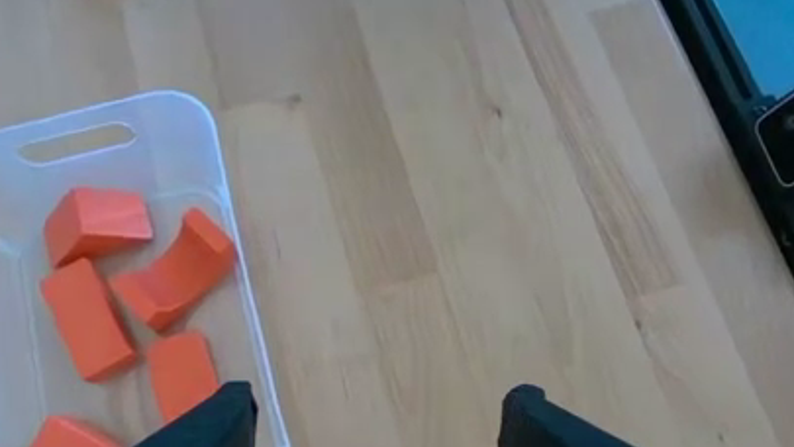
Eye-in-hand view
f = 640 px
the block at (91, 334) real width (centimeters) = 3
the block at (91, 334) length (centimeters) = 6
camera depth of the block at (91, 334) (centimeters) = 33
